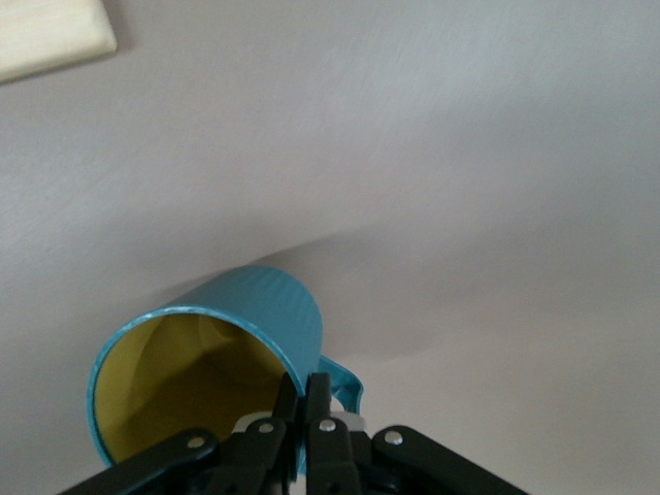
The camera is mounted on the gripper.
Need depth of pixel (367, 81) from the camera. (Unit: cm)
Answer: Pixel (367, 81) sits about 22.8 cm away.
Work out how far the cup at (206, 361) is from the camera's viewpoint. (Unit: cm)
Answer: I'd estimate 21.7 cm.
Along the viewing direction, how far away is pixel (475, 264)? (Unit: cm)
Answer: 25.9 cm or so.
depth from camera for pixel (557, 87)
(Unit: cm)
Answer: I'd estimate 24.1 cm.
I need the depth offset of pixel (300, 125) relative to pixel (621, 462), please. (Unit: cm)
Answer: Estimated -7.8 cm.
